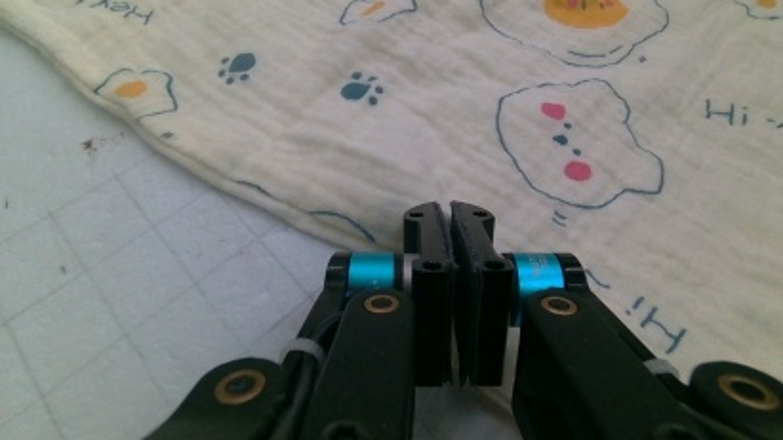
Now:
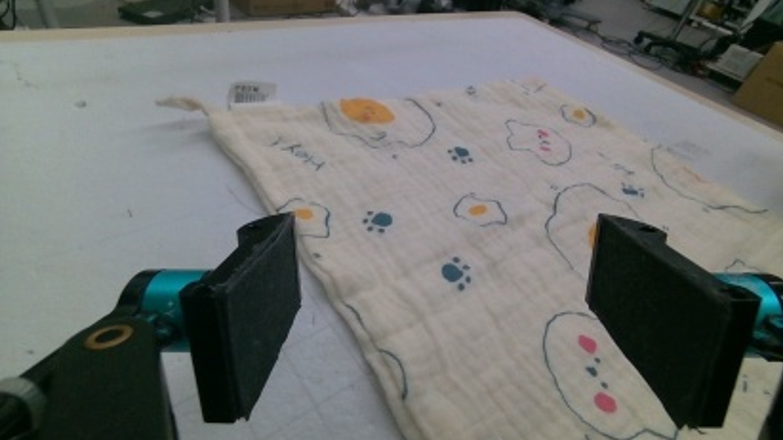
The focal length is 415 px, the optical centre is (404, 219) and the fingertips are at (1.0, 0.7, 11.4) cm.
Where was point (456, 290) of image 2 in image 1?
[367, 106]
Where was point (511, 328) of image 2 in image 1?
[452, 121]
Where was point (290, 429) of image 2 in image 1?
[165, 313]
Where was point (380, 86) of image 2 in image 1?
out of view
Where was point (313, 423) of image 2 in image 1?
[193, 303]
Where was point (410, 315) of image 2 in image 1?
[321, 154]
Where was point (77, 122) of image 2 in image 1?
out of view
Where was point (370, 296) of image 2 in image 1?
[260, 158]
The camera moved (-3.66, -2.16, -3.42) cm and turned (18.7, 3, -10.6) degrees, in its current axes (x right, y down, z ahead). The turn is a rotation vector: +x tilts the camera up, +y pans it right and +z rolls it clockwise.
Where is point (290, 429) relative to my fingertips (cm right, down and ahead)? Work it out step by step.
Match in image 1: (165, 313)
Lens distortion: small
Without the rotation = (165, 313) rotated by (-18.7, -3, 10.6) degrees = (73, 419)
Parallax in x = 73 − 290 = -217 px
Pixels from centre = 73 − 404 = -331 px
Depth = (focal length × move right − pixels from centre × move ahead) ÷ parallax = (415 × (-3.66) − (-331) × (-3.42)) ÷ (-217) = (-1518.9 − 1132.02) ÷ (-217) = -2650.92 ÷ (-217) = 12.2 cm
Right of the camera = (x − centre x) × depth ÷ focal length = (290 − 404) × 12.2 ÷ 415 = -3.4 cm
Down from the camera = (y − centre y) × depth ÷ focal length = (429 − 219) × 12.2 ÷ 415 = 6.2 cm
From the fingertips = (right, down, depth) − fingertips = (-3.4, 6.2, 12.2) − (1.0, 0.7, 11.4) = (-4.4, 5.5, 0.8) cm
If I closed now, would that point be between the fingertips? no
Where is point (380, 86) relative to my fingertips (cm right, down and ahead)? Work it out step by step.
Match in image 1: out of view, so can't triangulate
Estimated depth ≈ 31.9 cm
Right of the camera = (x − centre x) × depth ÷ focal length = (380 − 404) × 31.9 ÷ 415 = -1.8 cm
Down from the camera = (y − centre y) × depth ÷ focal length = (86 − 219) × 31.9 ÷ 415 = -10.2 cm
From the fingertips = (right, down, depth) − fingertips = (-1.8, -10.2, 31.9) − (1.0, 0.7, 11.4) = (-2.8, -10.9, 20.5) cm
If I closed now, would that point be between the fingertips? no
